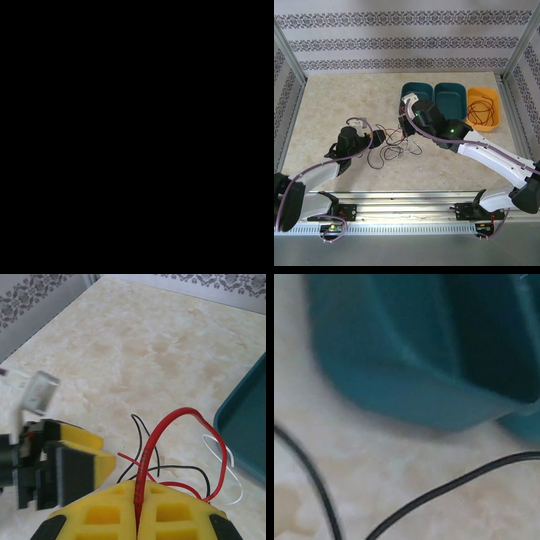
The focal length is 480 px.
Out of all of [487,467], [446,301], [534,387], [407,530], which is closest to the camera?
[407,530]

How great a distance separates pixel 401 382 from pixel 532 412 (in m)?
0.10

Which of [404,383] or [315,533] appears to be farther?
[404,383]

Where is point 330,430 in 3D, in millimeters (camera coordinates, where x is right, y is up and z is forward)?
(-42, -13, 267)

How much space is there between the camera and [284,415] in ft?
0.81

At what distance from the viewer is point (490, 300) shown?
1.255ft

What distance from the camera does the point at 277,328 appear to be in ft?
0.89

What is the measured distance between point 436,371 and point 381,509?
0.08 metres

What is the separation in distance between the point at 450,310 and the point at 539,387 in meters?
0.12

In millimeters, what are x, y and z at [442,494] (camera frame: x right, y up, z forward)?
(23, -57, 312)

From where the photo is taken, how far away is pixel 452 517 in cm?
30.7

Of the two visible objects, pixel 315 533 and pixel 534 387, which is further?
pixel 534 387

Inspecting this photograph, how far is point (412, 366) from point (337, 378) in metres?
0.05

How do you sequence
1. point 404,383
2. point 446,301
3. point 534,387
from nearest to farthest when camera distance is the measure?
1. point 404,383
2. point 534,387
3. point 446,301

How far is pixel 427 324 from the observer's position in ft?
1.26

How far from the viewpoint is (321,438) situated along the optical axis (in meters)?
0.26

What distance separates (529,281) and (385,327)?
367 millimetres

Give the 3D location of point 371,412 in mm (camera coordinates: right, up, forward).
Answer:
(-22, -4, 296)

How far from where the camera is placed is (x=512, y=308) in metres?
0.37

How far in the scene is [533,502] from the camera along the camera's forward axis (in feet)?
1.27

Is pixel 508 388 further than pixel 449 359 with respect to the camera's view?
No

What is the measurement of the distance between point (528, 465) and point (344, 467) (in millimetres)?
200

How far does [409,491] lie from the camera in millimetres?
290
